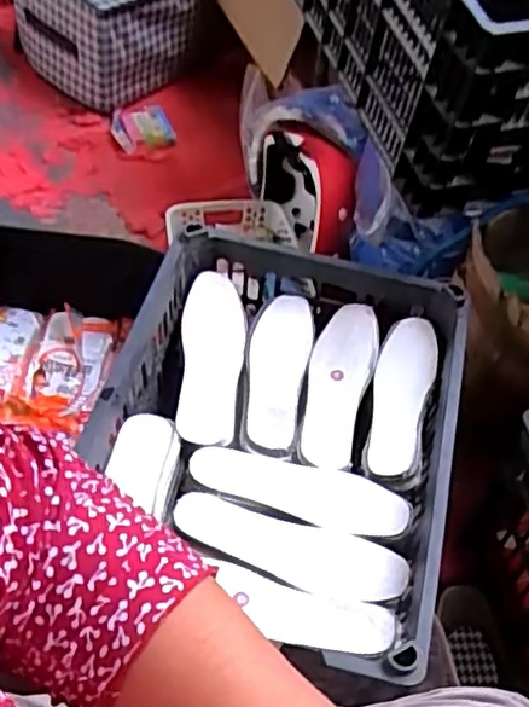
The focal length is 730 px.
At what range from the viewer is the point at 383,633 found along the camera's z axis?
1.969 ft

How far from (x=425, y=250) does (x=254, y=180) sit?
424 millimetres

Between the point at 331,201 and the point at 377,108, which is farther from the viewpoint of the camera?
the point at 331,201

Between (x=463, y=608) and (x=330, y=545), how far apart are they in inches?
10.29

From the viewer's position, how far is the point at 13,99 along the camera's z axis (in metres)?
1.64

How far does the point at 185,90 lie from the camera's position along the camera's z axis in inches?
64.21

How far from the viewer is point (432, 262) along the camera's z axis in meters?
1.02

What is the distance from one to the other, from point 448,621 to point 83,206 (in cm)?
96.7

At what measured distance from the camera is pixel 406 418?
2.598 feet

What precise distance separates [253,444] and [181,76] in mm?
1093

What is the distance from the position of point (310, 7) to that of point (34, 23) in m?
0.68

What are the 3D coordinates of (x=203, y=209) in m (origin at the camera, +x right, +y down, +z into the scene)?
(-0.095, -0.215, 1.244)

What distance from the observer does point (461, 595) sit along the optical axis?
84.1cm

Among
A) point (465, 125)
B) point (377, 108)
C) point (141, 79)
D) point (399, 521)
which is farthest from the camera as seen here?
point (141, 79)

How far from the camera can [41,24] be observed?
157.2cm

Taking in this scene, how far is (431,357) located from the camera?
2.778 feet

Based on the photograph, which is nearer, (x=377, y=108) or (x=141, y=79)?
(x=377, y=108)

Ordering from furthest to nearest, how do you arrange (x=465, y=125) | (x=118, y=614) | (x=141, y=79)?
(x=141, y=79)
(x=465, y=125)
(x=118, y=614)

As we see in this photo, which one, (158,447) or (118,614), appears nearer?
(118,614)

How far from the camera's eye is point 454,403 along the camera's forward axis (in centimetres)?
75.2

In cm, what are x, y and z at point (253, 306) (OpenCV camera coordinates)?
(-1.3, -5.2, 95.6)

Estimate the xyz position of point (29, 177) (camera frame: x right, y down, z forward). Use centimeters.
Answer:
(-42.5, -30.3, 144.9)

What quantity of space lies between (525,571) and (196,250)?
529 mm
